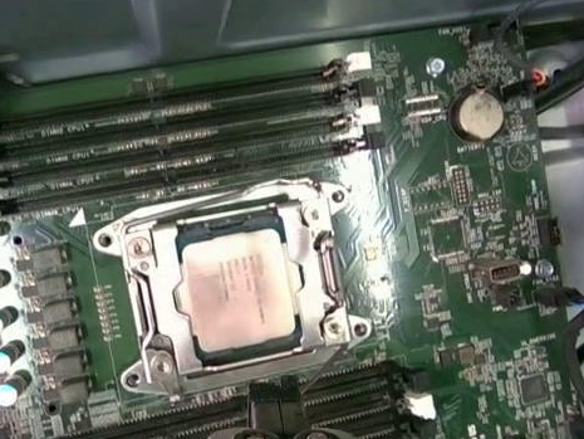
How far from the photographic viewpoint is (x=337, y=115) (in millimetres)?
200

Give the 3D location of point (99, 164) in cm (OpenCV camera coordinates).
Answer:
(-7.3, -2.1, 18.4)

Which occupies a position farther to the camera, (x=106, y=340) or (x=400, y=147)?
(x=400, y=147)

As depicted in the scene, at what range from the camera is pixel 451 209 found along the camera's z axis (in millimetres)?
219

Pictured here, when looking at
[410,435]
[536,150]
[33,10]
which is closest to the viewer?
[33,10]

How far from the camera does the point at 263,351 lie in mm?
198

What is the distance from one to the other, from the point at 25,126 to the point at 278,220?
10.2 cm

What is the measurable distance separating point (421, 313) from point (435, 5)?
124mm

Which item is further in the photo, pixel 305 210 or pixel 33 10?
pixel 305 210

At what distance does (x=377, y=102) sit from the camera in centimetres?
19.3

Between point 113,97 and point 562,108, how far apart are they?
20.8 cm

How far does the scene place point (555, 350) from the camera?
234 mm

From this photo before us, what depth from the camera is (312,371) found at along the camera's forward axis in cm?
20.6

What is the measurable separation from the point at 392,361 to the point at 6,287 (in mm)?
157

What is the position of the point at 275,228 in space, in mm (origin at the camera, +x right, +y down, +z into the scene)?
(-7, 3, 197)

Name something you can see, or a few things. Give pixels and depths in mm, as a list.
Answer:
- cpu cover (151, 284): 187 mm

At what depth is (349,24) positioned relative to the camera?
19.4 cm

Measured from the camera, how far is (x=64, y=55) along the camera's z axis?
0.557 ft
